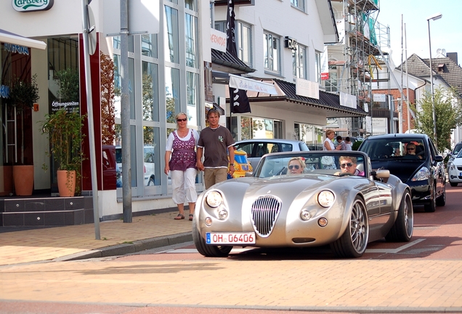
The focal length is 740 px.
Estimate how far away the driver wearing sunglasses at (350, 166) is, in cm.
962.5
